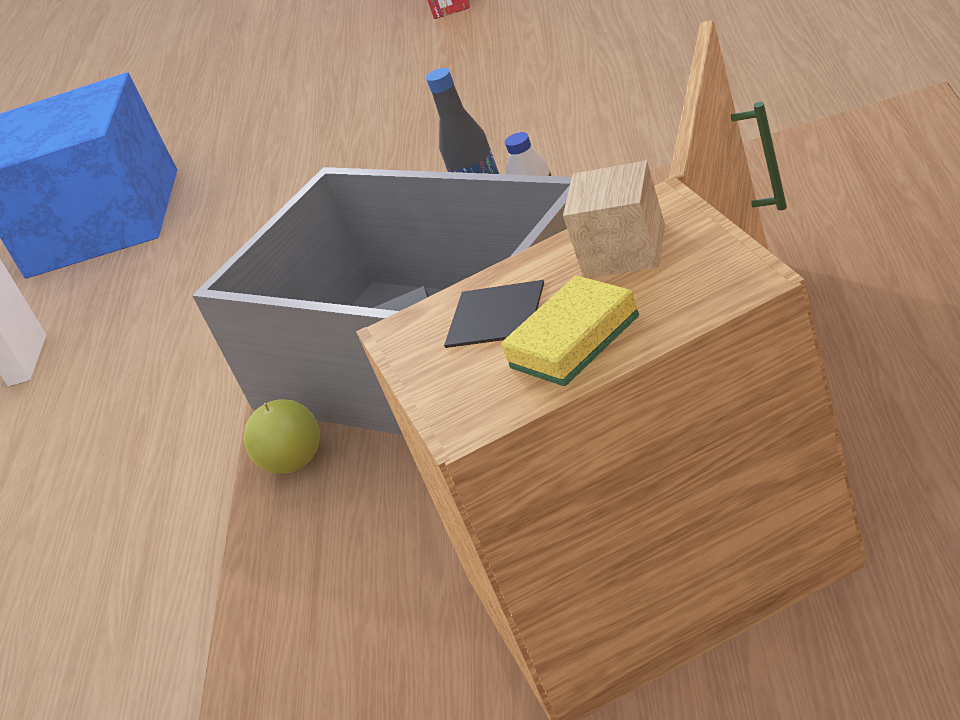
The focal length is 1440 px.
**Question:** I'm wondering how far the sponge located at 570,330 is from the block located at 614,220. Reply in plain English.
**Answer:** distance from the block located at 614,220 to the sponge located at 570,330 is roughly 11 centimeters

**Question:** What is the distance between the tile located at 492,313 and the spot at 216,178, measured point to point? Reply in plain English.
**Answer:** Straight-line distance, the tile located at 492,313 to the spot at 216,178: 275 centimeters.

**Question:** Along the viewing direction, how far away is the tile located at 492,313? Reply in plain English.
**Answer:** The distance between the lens and the tile located at 492,313 is 115 centimeters.

